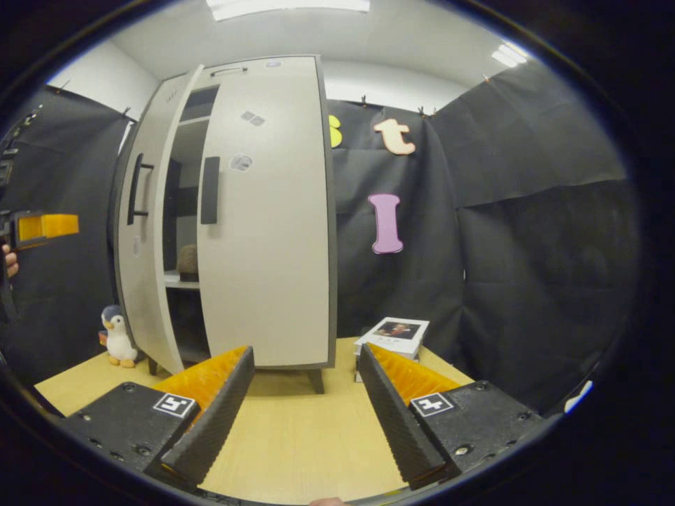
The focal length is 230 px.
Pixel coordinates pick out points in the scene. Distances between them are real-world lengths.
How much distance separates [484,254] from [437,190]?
412mm

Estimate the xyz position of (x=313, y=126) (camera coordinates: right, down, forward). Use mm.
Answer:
(-41, -307, 410)

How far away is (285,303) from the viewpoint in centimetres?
40.4

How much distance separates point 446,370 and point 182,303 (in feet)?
2.928

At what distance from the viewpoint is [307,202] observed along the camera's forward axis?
0.410 m

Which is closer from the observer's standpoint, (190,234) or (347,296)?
(190,234)

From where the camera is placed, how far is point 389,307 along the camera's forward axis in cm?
100.2

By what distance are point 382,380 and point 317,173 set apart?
16.10 inches

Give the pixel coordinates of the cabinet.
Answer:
(245, 70)

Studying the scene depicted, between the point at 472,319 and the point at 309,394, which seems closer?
the point at 309,394

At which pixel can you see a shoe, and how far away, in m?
[188,260], 0.375 m

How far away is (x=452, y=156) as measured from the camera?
960 mm

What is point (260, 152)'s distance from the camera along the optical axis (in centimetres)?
38.1

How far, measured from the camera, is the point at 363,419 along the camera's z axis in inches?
13.34

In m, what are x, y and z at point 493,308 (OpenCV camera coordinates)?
(0.737, 0.278, 0.827)

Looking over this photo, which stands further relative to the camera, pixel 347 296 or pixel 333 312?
pixel 347 296

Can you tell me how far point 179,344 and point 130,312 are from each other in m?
0.164

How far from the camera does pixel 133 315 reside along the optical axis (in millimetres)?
315

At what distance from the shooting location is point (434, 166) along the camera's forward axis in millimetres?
1011
